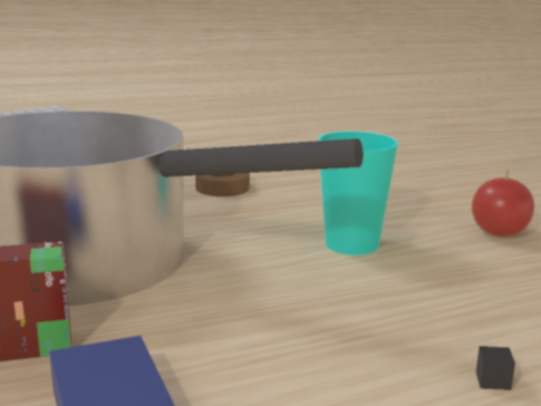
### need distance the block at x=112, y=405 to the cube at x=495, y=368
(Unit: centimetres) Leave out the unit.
25.0

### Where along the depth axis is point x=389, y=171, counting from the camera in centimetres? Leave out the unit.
71.1

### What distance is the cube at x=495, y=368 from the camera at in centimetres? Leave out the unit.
50.5

